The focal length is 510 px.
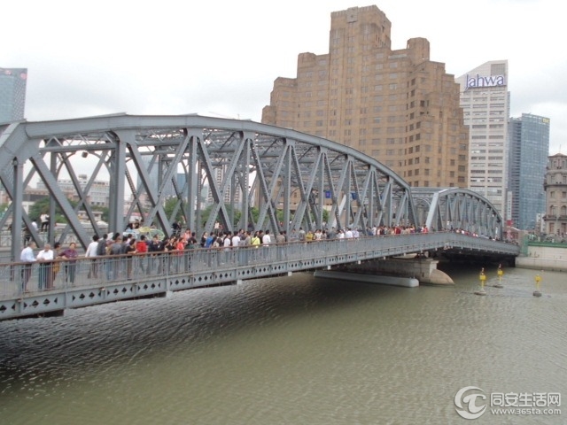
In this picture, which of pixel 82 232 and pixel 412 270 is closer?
pixel 82 232

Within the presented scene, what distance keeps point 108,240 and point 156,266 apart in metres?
1.64

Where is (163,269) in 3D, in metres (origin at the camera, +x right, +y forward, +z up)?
(-3.74, 15.89, -1.78)

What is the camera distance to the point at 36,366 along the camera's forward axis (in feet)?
50.4

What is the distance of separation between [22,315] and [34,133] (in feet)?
15.6

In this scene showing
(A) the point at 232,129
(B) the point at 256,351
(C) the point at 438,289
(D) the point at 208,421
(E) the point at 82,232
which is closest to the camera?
(D) the point at 208,421

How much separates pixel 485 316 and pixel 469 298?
20.6ft

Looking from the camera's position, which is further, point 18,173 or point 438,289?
point 438,289

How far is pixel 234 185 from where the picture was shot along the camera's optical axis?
86.9 feet

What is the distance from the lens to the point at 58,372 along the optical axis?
14.9 meters

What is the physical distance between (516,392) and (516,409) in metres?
1.47

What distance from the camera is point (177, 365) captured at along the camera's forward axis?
16.3 m

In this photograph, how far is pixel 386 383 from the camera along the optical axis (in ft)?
51.7

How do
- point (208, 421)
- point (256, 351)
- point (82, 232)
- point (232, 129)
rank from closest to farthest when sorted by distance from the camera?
point (208, 421), point (82, 232), point (256, 351), point (232, 129)

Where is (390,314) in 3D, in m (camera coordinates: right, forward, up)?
(5.62, 26.91, -5.39)

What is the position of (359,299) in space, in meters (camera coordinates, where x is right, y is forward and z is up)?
(4.64, 31.25, -5.34)

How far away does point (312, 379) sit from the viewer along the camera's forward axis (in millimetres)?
15867

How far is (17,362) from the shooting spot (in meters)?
15.6

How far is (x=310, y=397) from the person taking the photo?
1433 cm

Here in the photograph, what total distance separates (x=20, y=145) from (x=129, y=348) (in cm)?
808

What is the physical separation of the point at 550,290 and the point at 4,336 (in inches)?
1430

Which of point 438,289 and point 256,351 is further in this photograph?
point 438,289

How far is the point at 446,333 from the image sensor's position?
2283cm
